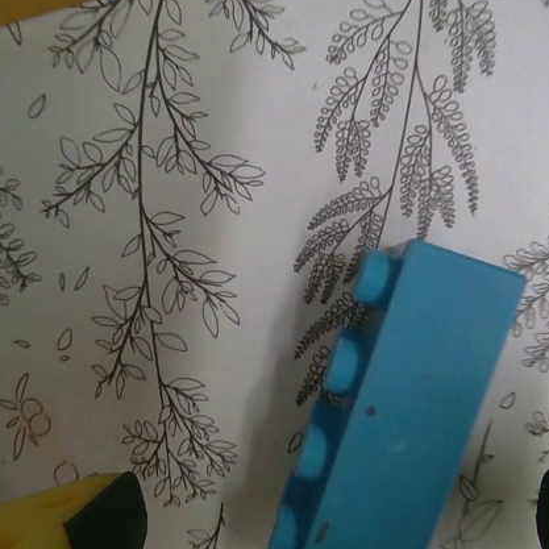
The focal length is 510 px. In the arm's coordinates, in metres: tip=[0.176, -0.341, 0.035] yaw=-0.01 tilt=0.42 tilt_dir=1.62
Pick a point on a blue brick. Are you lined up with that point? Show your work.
Blue brick: pixel (398, 441)
Where the gripper would land: (340, 496)
Gap right in the picture ≈ 0.010 m
Gap up in the picture ≈ 0.014 m
Picture right, in the arm's axes = (cos(yaw), sin(yaw)) = (cos(-0.01), sin(-0.01)) = (1.000, -0.010)
Picture up, in the arm's axes = (-sin(yaw), cos(yaw)) = (0.010, 1.000)
Move = gap right × picture right + gap up × picture up = 0.010 × (1.000, -0.010) + 0.014 × (0.010, 1.000) = (0.010, 0.014) m
New position = tip + move = (0.176, -0.341) + (0.010, 0.014) = (0.186, -0.327) m
Distance to move = √(0.010² + 0.014²) = 0.017 m
Lined up (within 0.02 m)? 0.017 < 0.02, so yes
